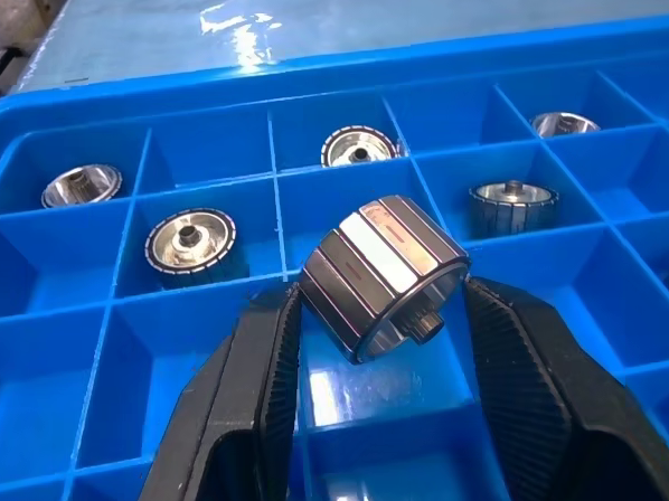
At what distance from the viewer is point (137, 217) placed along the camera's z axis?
15.0 cm

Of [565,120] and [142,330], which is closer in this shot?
[142,330]

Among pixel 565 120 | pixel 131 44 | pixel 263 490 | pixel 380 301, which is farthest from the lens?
pixel 131 44

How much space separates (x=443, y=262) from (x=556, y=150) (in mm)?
104

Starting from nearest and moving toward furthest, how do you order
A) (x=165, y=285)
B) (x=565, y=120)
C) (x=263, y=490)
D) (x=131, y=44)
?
(x=263, y=490) < (x=165, y=285) < (x=565, y=120) < (x=131, y=44)

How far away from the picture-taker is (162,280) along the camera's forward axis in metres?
0.146

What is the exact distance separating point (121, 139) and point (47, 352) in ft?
0.280

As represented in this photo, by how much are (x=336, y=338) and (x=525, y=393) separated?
0.039 m

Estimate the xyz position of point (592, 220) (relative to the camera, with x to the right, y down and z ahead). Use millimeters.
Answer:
(85, -10, 144)

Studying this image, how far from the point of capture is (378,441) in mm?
109

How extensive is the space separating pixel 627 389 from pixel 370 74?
0.141 m

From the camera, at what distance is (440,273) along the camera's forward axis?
0.091 meters

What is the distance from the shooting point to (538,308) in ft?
0.260

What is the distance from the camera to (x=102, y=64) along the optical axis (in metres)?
0.318

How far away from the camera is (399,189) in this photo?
163 mm

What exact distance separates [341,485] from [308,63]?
143mm

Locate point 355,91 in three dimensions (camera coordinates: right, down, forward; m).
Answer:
(0.008, -0.063, 0.174)

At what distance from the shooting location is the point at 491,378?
0.082 meters

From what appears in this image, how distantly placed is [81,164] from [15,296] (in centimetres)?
5.6

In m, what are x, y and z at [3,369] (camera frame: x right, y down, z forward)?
(-0.101, 0.036, 0.133)

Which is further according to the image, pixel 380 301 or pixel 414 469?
pixel 414 469

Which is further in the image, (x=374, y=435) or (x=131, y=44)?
(x=131, y=44)

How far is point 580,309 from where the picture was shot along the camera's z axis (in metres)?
0.152
